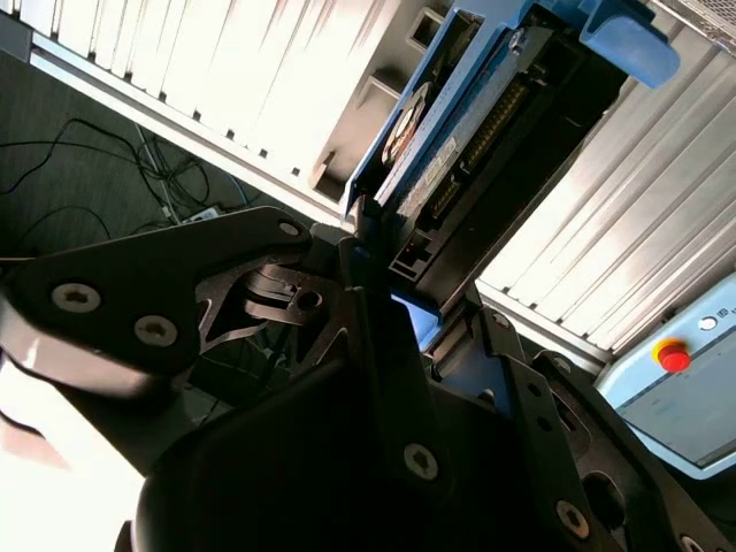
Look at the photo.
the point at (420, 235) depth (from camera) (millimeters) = 125
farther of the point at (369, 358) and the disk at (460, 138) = disk at (460, 138)
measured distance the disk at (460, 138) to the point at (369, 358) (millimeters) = 67
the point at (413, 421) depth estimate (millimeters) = 74
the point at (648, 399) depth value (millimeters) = 548
